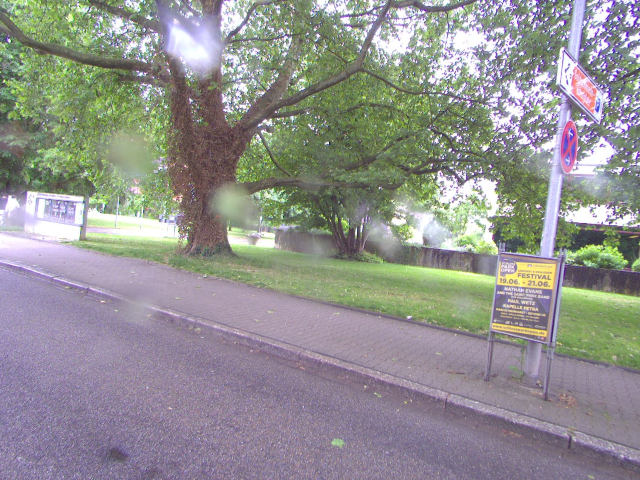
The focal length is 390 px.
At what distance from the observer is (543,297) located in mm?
4281

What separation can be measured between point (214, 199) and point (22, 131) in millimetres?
29435

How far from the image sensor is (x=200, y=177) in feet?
42.5

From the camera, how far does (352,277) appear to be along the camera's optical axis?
1422cm

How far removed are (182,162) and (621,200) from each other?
14042 mm

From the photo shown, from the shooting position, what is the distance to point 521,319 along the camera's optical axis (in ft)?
14.5

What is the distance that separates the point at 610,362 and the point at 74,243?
1697 cm

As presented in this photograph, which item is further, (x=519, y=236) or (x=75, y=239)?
(x=519, y=236)

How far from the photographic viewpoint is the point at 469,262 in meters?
24.6

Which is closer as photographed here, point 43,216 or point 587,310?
point 587,310

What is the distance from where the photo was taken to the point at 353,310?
8.12 m

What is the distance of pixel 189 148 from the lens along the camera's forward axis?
1197cm

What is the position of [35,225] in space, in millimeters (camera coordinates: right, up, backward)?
(-13076, 657, -18612)

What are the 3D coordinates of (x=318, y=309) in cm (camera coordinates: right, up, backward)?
(-2, -137, -799)

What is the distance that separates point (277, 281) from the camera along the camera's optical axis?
34.3 feet

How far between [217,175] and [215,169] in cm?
22

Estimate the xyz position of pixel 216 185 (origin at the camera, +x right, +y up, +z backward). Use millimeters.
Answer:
(-3455, 1769, -13386)

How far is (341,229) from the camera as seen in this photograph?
26623 millimetres

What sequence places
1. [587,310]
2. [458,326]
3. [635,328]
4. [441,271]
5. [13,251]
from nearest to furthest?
[458,326] < [635,328] < [587,310] < [13,251] < [441,271]

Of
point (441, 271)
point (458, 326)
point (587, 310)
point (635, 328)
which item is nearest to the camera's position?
point (458, 326)

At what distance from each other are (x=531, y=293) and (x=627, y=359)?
313cm

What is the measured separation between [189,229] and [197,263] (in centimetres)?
198

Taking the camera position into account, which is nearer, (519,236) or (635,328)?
(635,328)
